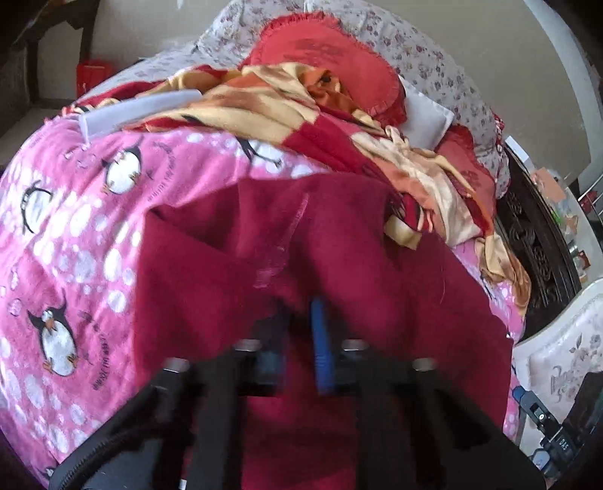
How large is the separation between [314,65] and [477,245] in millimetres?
487

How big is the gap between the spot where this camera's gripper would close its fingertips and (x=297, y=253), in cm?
3.1

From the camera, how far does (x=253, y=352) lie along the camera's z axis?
7.5 cm

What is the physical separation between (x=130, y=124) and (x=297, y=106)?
0.647ft

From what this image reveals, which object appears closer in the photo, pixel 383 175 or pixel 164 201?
pixel 164 201

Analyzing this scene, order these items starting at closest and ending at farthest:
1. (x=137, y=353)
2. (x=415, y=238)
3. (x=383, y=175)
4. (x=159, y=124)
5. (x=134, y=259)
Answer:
1. (x=137, y=353)
2. (x=134, y=259)
3. (x=159, y=124)
4. (x=415, y=238)
5. (x=383, y=175)

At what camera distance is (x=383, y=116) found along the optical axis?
0.435m

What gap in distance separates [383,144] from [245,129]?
0.207 m

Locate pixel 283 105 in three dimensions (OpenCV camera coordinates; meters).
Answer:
(-0.015, -0.144, 0.205)

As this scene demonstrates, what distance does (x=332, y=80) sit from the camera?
37.0 centimetres

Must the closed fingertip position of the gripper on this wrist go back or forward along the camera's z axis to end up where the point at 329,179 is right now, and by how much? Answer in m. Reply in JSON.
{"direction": "forward", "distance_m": 0.021}

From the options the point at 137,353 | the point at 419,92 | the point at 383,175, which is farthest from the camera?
the point at 419,92

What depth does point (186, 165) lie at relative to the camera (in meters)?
0.147

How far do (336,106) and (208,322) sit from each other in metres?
0.411

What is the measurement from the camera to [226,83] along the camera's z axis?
26.0 centimetres

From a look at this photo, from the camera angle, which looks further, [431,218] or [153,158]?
[431,218]

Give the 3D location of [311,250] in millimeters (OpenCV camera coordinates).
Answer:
(8, 2, 134)

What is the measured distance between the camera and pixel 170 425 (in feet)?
0.140

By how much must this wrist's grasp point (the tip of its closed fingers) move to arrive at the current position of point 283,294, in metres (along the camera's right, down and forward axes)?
(-0.008, -0.010, -0.013)

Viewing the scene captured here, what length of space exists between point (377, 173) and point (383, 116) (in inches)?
12.34

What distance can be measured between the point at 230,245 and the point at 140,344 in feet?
0.256

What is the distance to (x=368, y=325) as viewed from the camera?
0.120 m

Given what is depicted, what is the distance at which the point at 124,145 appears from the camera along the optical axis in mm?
135

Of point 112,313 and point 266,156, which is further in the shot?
point 266,156

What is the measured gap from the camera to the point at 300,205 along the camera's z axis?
14.2 centimetres

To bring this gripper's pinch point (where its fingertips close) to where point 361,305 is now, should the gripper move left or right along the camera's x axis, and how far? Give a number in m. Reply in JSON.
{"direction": "right", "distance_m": 0.035}

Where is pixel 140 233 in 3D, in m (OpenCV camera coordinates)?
(-0.103, -0.008, 0.126)
